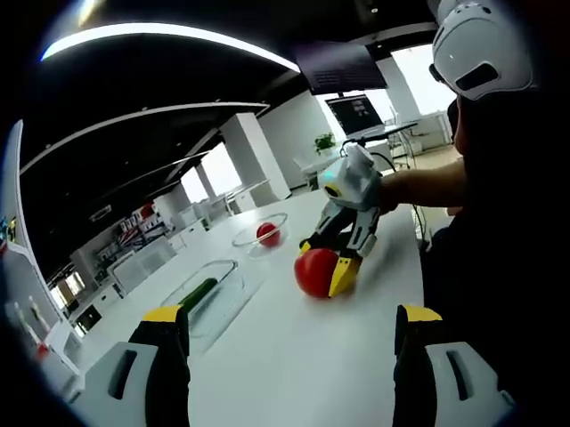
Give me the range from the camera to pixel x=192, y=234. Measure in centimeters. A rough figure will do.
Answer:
234
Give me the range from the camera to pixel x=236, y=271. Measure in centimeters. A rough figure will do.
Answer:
46
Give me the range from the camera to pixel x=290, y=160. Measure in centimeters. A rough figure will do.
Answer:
524
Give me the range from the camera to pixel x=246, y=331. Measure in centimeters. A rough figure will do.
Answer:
25
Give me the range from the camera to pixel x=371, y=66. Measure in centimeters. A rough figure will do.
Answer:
79
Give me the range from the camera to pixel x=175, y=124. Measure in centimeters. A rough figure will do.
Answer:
309
